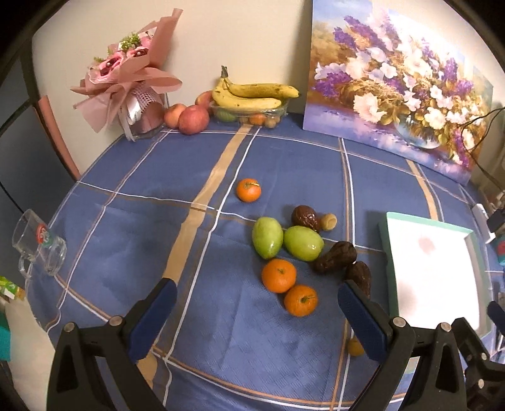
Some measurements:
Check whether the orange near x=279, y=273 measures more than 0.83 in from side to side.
yes
